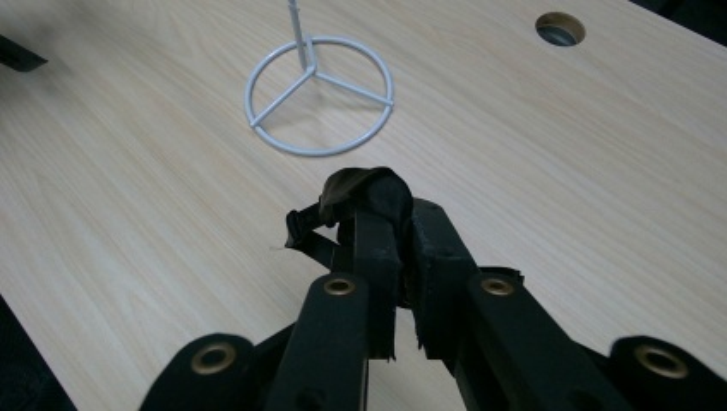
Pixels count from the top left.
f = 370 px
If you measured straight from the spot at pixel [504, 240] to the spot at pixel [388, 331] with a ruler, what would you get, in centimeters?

roughly 23.0cm

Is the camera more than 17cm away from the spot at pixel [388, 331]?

no

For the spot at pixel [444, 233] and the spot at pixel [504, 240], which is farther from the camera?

the spot at pixel [504, 240]

